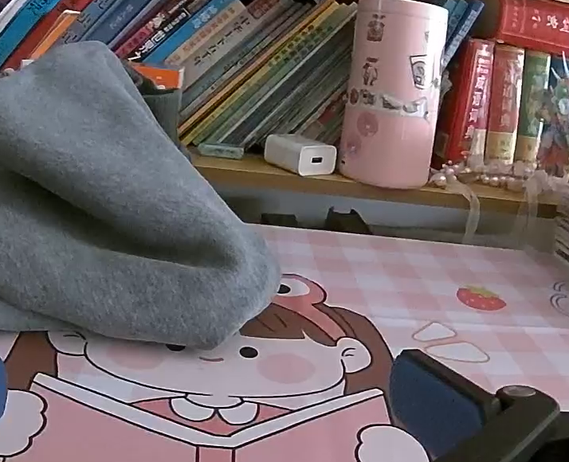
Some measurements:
When the spot at pixel column 441, row 214 and the spot at pixel column 68, row 365 are compared by distance to the camera, the closer is the spot at pixel column 68, row 365.
Comparing the spot at pixel column 500, row 105 and the spot at pixel column 365, row 5, the smaller distance from the camera belongs to the spot at pixel column 365, row 5.
From the viewpoint of this photo, the spot at pixel column 461, row 131 is 59 cm away.
The range from the camera to the spot at pixel column 278, row 70 is 56 cm.
The distance between the lens and the spot at pixel column 343, row 69 is 57 cm.
The actual distance between the spot at pixel column 278, row 70 and the spot at pixel column 68, row 365 is close to 38 cm.
